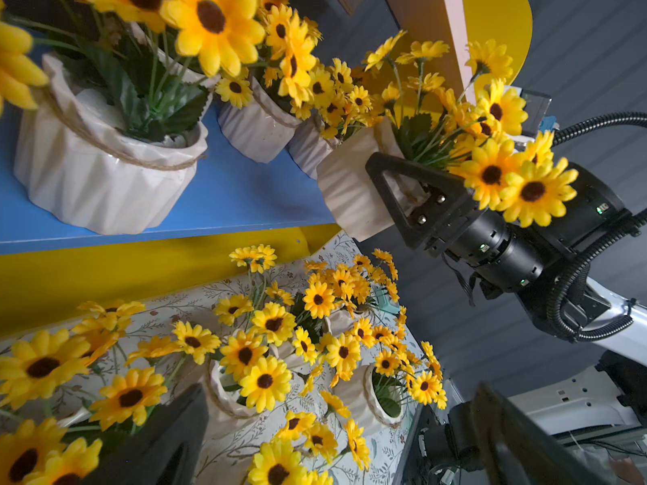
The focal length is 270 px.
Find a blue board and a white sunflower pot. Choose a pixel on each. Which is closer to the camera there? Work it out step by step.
Blue board: pixel (240, 194), depth ~ 32.2 cm
White sunflower pot: pixel (111, 182), depth ~ 15.9 cm
Depths: 15.9 < 32.2
Closer: white sunflower pot
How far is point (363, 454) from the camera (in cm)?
23.5
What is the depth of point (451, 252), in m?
0.267
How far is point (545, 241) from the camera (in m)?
0.266
